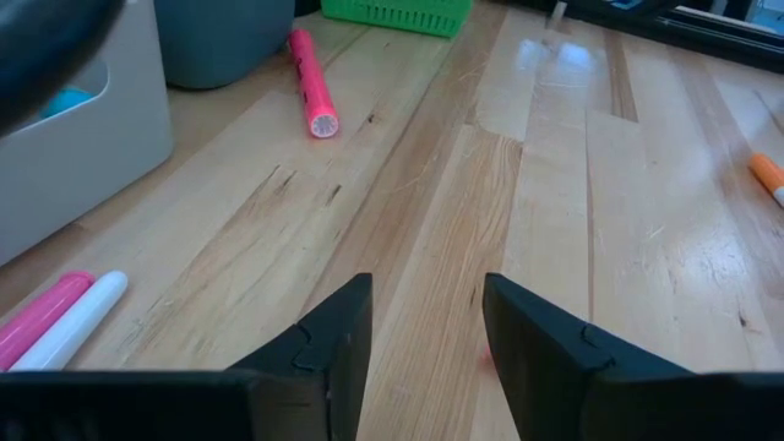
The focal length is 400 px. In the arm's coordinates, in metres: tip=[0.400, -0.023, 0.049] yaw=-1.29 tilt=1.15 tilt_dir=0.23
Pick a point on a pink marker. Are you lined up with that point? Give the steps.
Pink marker: at (310, 86)
Going straight down, the gripper lands at: (403, 387)
Gap right in the image: about -0.061 m
Gap up in the image: about 0.182 m
Image right, in the arm's axes = (cos(yaw), sin(yaw)) = (cos(-1.29), sin(-1.29)) = (0.277, -0.961)
Image up, in the arm's axes = (-sin(yaw), cos(yaw)) = (0.961, 0.277)
Move = gap right * image right + gap up * image up = -0.061 * (0.277, -0.961) + 0.182 * (0.961, 0.277) = (0.158, 0.109) m
Target = tip + move = (0.400, -0.023) + (0.158, 0.109) = (0.558, 0.086) m
Length of the move = sqrt(0.158^2 + 0.109^2) = 0.192 m
Lined up (within 0.02 m)? 0.192 >= 0.02, so no
